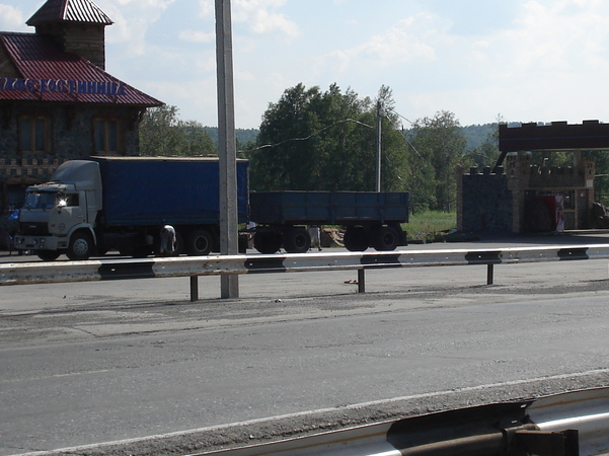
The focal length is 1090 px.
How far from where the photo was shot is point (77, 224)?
35213mm

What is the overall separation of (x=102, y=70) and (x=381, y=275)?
89.8ft

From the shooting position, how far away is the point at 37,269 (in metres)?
15.3

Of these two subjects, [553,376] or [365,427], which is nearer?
[365,427]

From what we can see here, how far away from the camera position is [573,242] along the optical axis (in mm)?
45154

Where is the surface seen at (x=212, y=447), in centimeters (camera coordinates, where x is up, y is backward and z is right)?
(-136, -687, -57)

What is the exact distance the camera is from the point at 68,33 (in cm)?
4976

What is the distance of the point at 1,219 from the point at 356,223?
1420 cm

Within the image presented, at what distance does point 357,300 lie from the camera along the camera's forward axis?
57.5ft

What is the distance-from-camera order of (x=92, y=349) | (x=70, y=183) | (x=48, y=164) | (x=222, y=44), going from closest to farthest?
(x=92, y=349) < (x=222, y=44) < (x=70, y=183) < (x=48, y=164)

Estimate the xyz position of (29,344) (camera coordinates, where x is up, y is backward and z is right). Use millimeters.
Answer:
(-1267, -12267, -2995)

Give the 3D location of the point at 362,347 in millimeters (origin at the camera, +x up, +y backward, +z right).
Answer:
(-1251, -11508, 610)

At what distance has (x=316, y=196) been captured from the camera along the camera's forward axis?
41128 millimetres

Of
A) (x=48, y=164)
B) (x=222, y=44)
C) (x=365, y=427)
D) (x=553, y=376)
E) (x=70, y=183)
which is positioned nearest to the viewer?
(x=365, y=427)

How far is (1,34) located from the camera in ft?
151

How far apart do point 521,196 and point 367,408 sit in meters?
46.5

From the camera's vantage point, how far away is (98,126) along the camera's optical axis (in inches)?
1903

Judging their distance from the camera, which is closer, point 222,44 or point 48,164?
point 222,44

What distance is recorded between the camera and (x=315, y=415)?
7681 mm

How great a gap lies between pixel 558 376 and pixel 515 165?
44.9 meters

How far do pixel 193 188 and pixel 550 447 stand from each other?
33.0m

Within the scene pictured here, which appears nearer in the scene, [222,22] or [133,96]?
[222,22]

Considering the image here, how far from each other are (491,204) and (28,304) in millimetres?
38891
